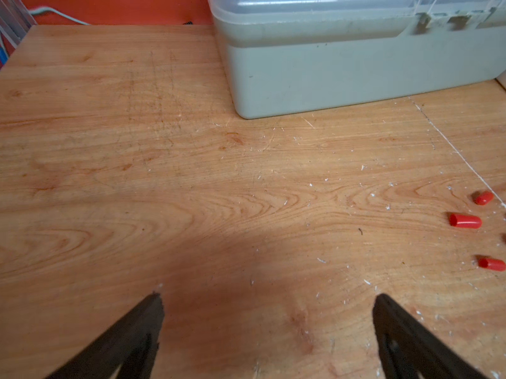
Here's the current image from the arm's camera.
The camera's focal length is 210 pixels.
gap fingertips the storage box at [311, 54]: 19 centimetres
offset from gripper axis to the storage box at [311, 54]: right 4 centimetres, then up 10 centimetres
